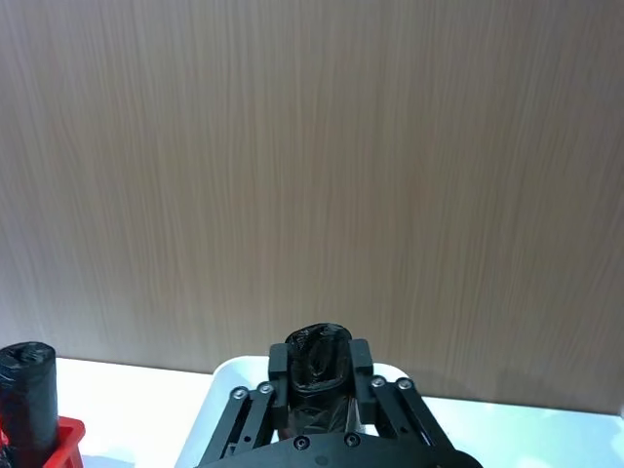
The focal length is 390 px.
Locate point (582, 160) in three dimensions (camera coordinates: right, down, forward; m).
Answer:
(0.265, -0.072, 0.371)

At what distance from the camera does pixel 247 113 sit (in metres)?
0.403

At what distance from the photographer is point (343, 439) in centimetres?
10.4

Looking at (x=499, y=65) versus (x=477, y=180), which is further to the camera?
(x=477, y=180)

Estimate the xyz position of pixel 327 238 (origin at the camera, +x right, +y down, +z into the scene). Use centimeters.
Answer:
(1.9, 0.4, 44.2)

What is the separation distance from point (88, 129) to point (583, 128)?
51.7 cm

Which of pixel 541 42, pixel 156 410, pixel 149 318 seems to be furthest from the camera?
pixel 149 318

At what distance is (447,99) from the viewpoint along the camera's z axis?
1.213ft

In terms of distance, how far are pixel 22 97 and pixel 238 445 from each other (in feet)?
1.611

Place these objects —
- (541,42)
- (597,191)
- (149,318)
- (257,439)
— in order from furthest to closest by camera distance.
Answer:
(149,318)
(597,191)
(541,42)
(257,439)

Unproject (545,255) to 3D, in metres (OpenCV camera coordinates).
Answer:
(0.254, 0.023, 0.411)

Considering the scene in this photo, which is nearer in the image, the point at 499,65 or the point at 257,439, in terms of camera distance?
the point at 257,439

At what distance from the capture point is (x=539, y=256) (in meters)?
0.413

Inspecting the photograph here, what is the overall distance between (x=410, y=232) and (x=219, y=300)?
253 mm

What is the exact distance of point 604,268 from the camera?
1.332ft

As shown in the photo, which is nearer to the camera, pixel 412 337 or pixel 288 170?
pixel 288 170

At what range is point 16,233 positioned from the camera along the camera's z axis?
49.8 centimetres

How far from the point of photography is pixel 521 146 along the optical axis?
37.5 centimetres

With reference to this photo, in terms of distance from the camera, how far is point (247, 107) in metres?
0.400

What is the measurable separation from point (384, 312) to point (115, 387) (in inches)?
14.75

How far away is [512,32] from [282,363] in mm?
357

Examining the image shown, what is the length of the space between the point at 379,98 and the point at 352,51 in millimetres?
52

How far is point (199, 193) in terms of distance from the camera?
443 millimetres
